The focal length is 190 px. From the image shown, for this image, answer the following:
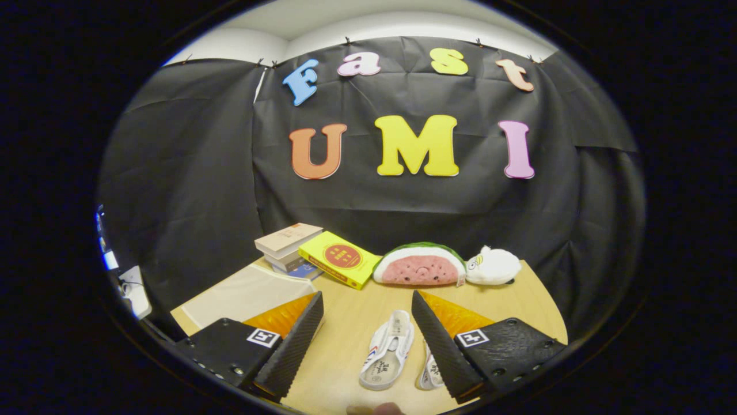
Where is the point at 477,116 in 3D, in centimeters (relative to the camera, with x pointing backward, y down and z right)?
(-61.4, -46.8, 44.9)

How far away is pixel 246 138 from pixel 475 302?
142.5 centimetres

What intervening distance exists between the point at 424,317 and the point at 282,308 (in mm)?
102

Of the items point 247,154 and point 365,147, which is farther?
point 247,154

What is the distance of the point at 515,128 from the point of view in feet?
1.839

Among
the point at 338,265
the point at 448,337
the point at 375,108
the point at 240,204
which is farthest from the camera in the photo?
the point at 240,204

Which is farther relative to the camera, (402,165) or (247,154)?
(247,154)

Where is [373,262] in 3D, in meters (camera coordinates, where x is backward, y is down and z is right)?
(-0.637, 0.213, -0.001)

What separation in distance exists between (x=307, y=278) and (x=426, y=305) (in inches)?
21.71

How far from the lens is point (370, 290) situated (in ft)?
1.777

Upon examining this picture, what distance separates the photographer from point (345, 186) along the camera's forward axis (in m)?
0.847

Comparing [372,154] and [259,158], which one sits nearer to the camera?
[372,154]

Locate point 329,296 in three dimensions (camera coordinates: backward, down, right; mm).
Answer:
(-506, 307, -138)

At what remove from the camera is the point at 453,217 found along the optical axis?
29.40 inches

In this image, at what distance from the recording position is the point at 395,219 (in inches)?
32.10

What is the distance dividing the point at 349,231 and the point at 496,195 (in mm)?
704

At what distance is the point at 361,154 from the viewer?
0.795m

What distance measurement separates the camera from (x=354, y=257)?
63.9cm

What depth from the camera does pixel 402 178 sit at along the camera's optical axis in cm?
77.3

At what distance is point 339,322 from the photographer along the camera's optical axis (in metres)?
0.396

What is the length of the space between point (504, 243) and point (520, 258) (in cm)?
16.3

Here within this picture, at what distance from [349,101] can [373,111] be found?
0.505 ft

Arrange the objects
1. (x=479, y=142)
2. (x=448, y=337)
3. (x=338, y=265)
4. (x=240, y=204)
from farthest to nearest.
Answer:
(x=240, y=204) → (x=479, y=142) → (x=338, y=265) → (x=448, y=337)
